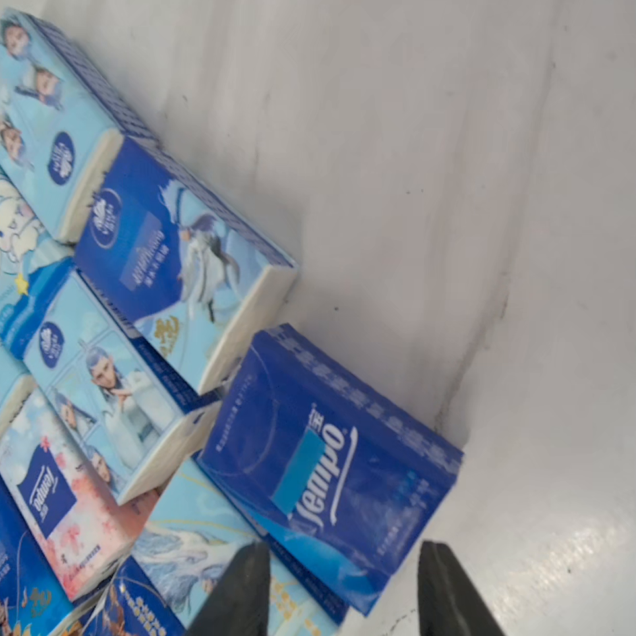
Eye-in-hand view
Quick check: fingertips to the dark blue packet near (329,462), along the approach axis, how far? around 3.6cm
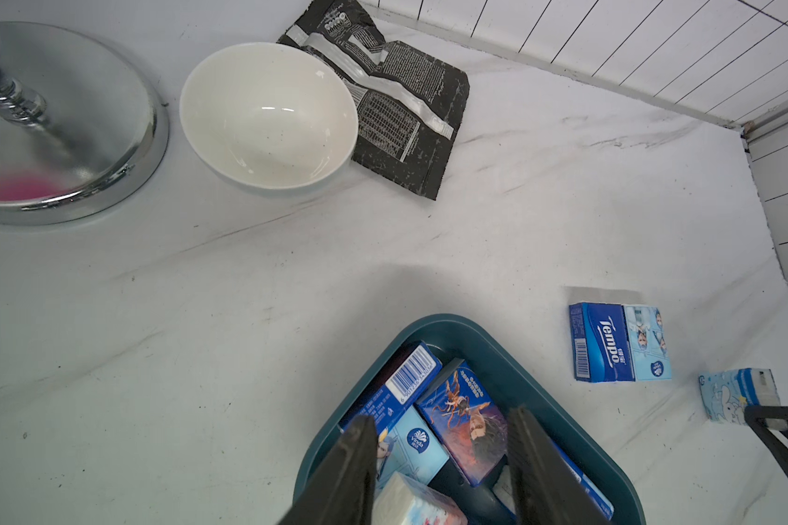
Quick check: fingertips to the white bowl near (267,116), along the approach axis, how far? around 22.9cm
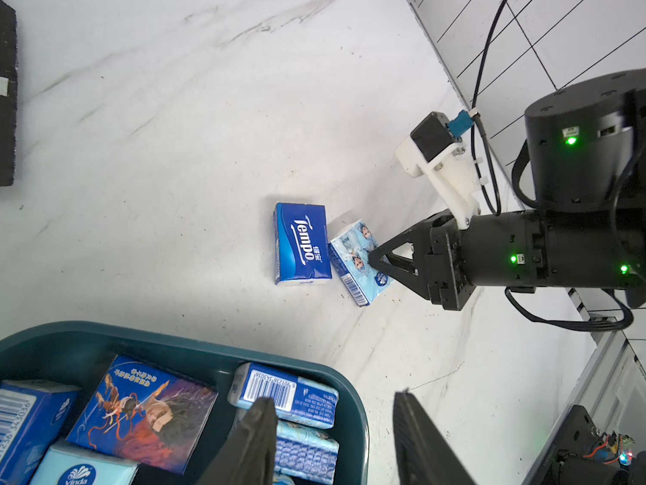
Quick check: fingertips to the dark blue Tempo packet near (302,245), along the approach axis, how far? around 18.1cm
